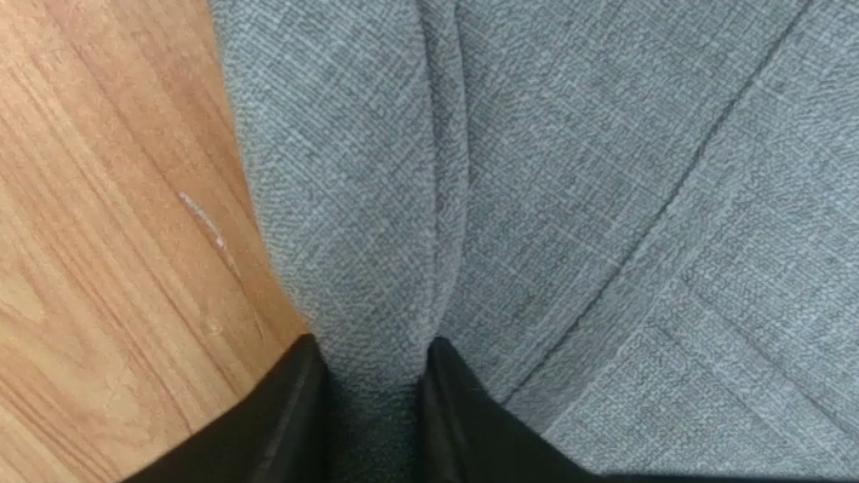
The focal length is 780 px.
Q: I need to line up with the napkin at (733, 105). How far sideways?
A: Right: 6.7cm
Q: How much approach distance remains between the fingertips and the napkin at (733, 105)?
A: Around 3.2cm
